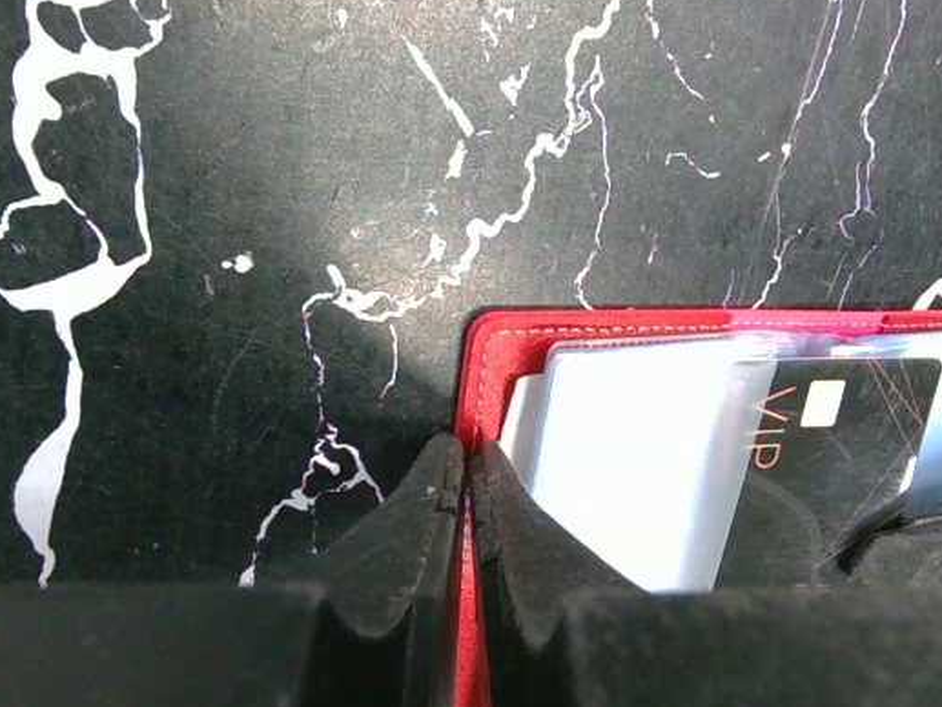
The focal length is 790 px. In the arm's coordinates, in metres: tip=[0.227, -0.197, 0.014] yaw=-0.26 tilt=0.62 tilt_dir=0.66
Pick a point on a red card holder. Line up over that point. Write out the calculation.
Red card holder: at (514, 336)
Spot straight below the gripper: (459, 450)
Offset right in the picture ≈ 0.010 m
Offset up in the picture ≈ 0.023 m
Picture right, in the arm's axes = (cos(yaw), sin(yaw)) = (cos(-0.26), sin(-0.26)) = (0.966, -0.257)
Picture up, in the arm's axes = (-sin(yaw), cos(yaw)) = (0.257, 0.966)
Move = offset right × picture right + offset up × picture up = 0.010 × (0.966, -0.257) + 0.023 × (0.257, 0.966) = (0.016, 0.020) m
New position = tip + move = (0.227, -0.197) + (0.016, 0.020) = (0.243, -0.177) m
Distance to move = √(0.016² + 0.020²) = 0.026 m
Lined up already (within 0.02 m)? 0.026 ≥ 0.02, so no
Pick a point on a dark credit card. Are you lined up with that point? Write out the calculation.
Dark credit card: at (840, 412)
Spot straight below the gripper: (459, 450)
Offset right in the picture ≈ 0.086 m
Offset up in the picture ≈ -0.003 m
Picture right, in the arm's axes = (cos(yaw), sin(yaw)) = (cos(-0.26), sin(-0.26)) = (0.966, -0.257)
Picture up, in the arm's axes = (-sin(yaw), cos(yaw)) = (0.257, 0.966)
Move = offset right × picture right + offset up × picture up = 0.086 × (0.966, -0.257) + (-0.003) × (0.257, 0.966) = (0.082, -0.025) m
New position = tip + move = (0.227, -0.197) + (0.082, -0.025) = (0.309, -0.222) m
Distance to move = √(0.082² + (-0.025)²) = 0.086 m
Lined up (within 0.02 m)? 0.086 ≥ 0.02, so no
